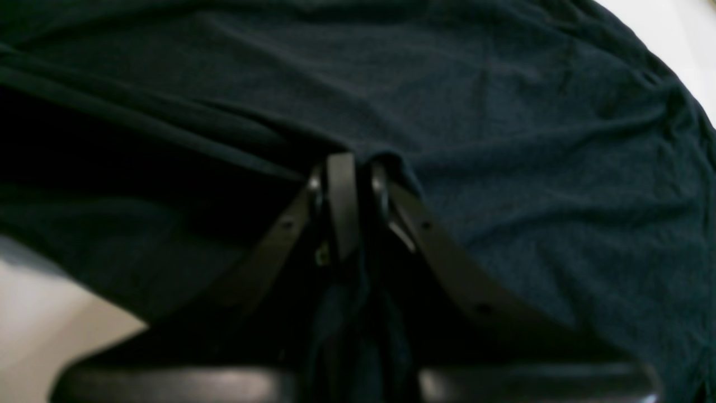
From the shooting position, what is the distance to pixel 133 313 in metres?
0.117

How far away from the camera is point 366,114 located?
0.530 ft

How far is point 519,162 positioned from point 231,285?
153 mm

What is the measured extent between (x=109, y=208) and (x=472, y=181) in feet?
0.548

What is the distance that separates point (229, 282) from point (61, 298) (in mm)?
115

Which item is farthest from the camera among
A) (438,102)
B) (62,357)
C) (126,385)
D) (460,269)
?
(438,102)

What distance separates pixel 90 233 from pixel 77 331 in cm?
3.9

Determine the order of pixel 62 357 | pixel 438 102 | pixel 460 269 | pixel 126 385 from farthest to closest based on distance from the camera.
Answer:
pixel 438 102 → pixel 62 357 → pixel 460 269 → pixel 126 385

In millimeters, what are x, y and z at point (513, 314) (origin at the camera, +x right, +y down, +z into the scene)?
(28, 20, 55)

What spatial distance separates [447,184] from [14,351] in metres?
0.192

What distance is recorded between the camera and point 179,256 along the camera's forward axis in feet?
0.418

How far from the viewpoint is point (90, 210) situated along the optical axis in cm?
13.0

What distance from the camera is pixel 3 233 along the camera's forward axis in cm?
12.5

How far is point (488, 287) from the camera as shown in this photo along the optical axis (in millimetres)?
62

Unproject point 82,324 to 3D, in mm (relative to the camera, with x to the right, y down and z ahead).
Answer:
(-111, 49, 122)

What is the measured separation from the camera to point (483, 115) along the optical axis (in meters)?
0.170

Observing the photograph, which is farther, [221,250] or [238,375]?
[221,250]

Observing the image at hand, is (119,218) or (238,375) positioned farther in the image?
(119,218)

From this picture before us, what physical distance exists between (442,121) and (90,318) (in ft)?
0.601

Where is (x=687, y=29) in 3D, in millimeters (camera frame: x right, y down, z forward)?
(275, -145, 250)

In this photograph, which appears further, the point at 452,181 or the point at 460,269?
the point at 452,181

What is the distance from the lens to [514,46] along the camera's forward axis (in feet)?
0.637

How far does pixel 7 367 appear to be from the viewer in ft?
0.371
